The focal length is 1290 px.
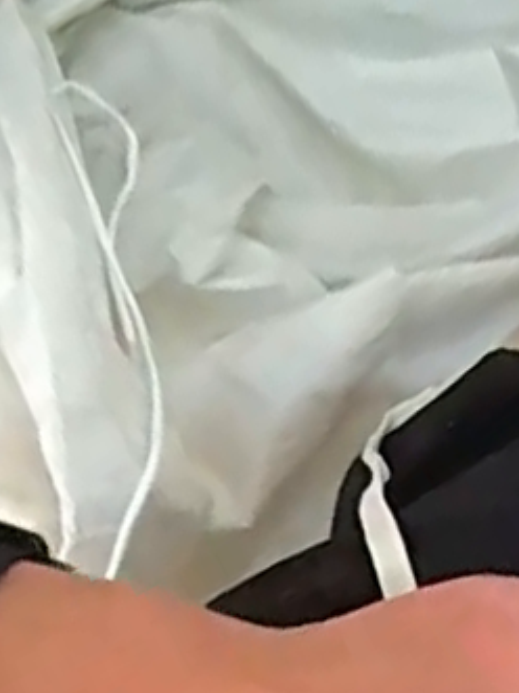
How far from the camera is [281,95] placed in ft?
2.667

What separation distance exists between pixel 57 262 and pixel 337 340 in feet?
0.494

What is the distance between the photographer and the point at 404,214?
2.562ft

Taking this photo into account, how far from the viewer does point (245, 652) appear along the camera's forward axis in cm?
25.1

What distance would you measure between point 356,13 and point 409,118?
139mm

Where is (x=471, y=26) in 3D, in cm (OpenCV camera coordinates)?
(14.4, -21.6, 88.6)

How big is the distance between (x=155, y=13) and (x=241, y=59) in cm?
9.1

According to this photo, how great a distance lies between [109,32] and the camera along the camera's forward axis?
2.895 ft

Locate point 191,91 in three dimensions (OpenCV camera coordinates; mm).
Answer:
(-42, -161, 837)

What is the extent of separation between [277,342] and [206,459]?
8.5cm

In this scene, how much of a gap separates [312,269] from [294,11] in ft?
0.700

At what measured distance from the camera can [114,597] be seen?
0.828 feet

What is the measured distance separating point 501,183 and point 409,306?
4.94 inches

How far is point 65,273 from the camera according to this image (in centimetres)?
64.1

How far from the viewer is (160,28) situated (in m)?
0.878

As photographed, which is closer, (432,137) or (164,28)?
(432,137)

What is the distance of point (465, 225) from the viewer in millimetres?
774

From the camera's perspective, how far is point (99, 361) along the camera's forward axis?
0.636m

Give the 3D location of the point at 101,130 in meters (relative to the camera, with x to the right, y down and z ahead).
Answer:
(-0.098, -0.134, 0.830)
